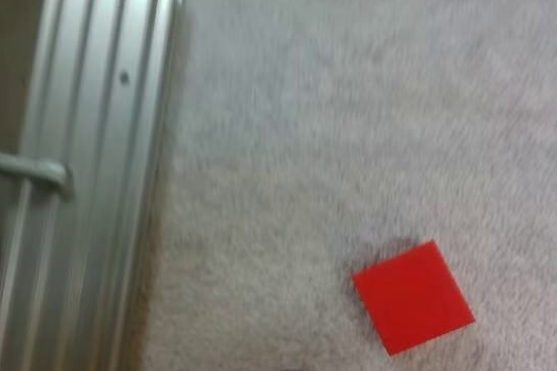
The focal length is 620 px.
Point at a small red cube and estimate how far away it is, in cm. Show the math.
Pixel: (412, 296)
Endpoints: (371, 319), (454, 278)
Size in pixels = sqrt((454 - 371)**2 + (319 - 278)**2) = 93 px
Real size ~ 4.0 cm
Distance from the camera = focal length * real size / size in pixels = 620 * 4.0 / 93 = 26.7 cm
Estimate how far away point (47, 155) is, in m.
0.362
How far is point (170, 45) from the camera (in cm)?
35.9
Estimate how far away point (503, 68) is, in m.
0.315
